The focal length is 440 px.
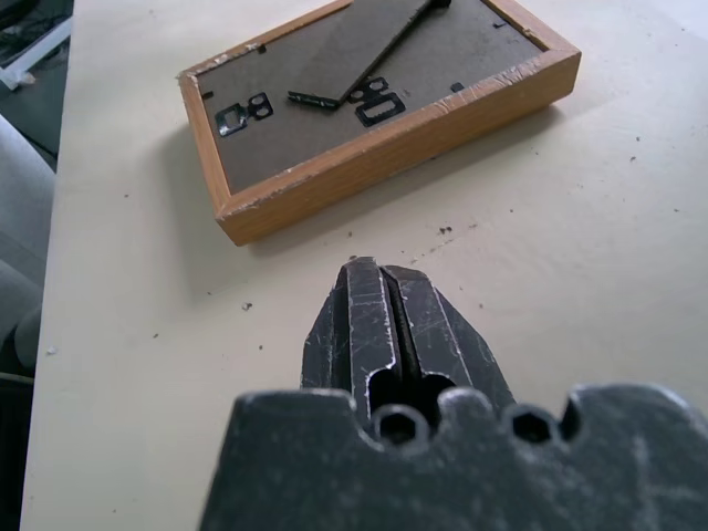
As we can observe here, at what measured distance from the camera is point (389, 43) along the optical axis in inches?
7.73

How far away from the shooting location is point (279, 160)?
0.176m

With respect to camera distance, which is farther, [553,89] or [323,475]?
[553,89]

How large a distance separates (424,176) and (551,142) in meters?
0.052

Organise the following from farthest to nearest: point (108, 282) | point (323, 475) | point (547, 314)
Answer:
point (108, 282)
point (547, 314)
point (323, 475)

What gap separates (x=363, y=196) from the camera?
184 mm

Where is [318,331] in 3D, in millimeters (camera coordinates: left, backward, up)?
(5, -75, -11)

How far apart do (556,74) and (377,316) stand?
5.81 inches

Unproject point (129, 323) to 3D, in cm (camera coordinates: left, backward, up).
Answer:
(9.2, -18.3, -2.5)

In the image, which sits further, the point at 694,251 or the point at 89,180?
the point at 89,180

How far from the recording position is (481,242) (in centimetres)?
15.8

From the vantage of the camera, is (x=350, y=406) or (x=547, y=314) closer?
(x=350, y=406)

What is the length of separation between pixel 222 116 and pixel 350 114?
0.063 metres

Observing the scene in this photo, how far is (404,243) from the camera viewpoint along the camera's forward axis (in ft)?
0.543

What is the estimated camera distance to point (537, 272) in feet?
0.487

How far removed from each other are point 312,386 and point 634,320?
11.6 centimetres

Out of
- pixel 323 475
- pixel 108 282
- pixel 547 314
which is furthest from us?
pixel 108 282

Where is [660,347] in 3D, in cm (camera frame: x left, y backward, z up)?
(-9.3, -12.8, -2.5)

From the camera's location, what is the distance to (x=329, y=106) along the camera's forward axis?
0.184 metres

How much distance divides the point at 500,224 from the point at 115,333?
0.161 meters

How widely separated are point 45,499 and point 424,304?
15.6 cm

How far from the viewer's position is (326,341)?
0.072 m

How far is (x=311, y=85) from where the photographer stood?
19.5cm
